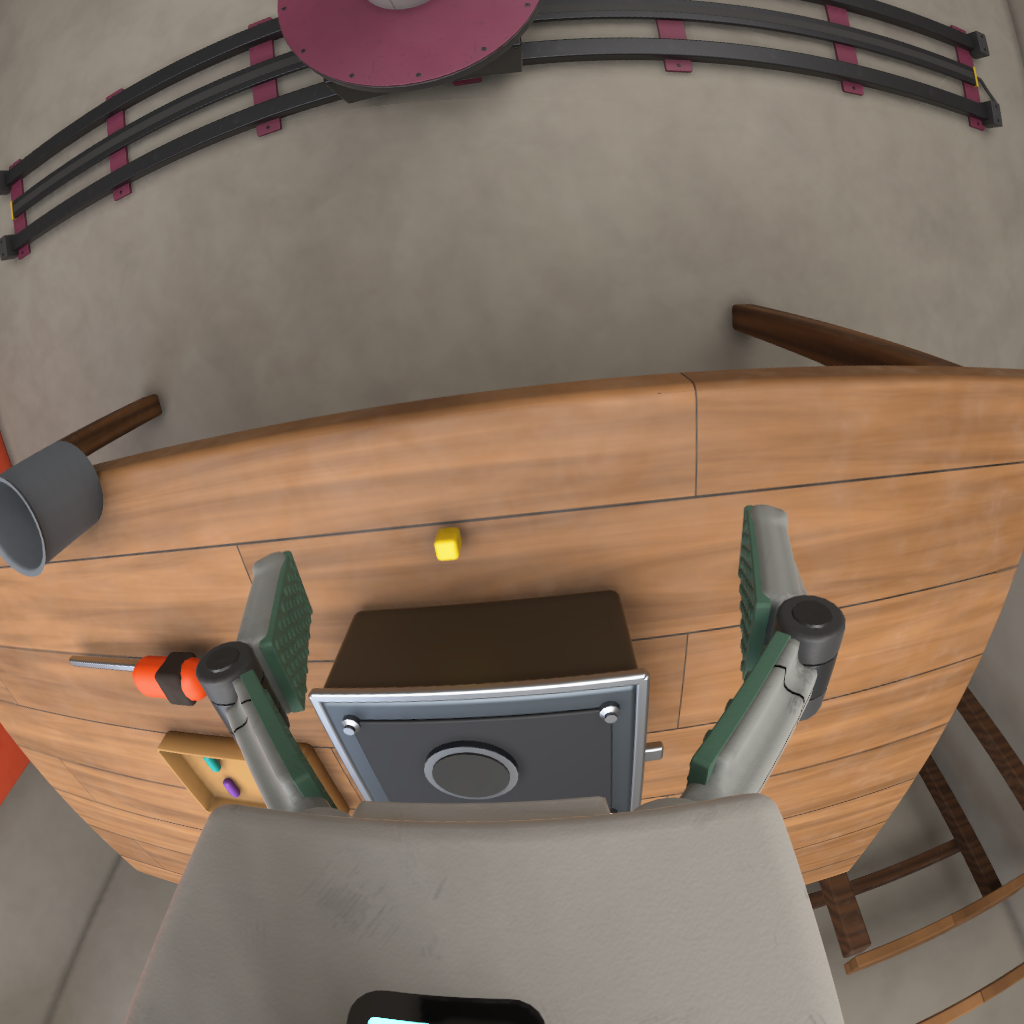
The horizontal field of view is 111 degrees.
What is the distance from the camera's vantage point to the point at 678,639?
0.43 metres

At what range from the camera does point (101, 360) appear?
1.10 meters

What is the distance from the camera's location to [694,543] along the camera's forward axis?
39.0 centimetres

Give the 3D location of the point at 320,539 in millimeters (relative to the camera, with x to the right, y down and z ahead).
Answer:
(-151, 22, 396)

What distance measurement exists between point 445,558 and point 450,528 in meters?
0.02

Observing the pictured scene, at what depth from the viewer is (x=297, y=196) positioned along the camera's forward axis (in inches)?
37.17

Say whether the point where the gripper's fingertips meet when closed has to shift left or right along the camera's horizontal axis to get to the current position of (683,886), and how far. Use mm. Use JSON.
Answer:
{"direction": "right", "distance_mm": 17}

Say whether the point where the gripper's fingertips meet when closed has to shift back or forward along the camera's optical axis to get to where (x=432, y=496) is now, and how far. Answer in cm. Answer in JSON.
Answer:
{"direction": "forward", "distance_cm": 22.0}

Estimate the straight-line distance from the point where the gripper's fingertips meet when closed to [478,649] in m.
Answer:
0.22

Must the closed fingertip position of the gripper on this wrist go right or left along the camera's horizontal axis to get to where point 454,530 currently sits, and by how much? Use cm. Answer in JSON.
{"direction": "left", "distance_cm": 4.2}

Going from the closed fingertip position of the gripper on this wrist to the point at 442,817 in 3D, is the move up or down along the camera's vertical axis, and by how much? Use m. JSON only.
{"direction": "down", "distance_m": 0.025}

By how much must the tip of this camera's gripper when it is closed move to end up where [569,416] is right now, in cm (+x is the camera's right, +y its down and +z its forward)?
(3.8, -8.0, 19.1)

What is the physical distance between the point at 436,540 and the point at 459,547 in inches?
0.71

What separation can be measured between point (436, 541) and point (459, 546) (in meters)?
0.02

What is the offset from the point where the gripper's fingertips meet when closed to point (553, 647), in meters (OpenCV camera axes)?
(0.028, 0.077, 0.195)

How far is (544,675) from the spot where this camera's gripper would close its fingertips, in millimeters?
195

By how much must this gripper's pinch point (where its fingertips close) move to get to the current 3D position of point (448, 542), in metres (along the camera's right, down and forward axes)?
(-0.045, 0.006, 0.210)

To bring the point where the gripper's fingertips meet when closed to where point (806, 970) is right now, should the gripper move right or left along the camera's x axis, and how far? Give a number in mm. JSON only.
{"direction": "right", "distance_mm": 27}

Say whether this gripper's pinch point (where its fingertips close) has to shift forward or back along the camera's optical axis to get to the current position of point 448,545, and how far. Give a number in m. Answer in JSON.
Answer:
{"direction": "forward", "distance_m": 0.210}

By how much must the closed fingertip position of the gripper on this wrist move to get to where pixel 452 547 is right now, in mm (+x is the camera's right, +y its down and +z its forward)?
(-43, 9, 211)
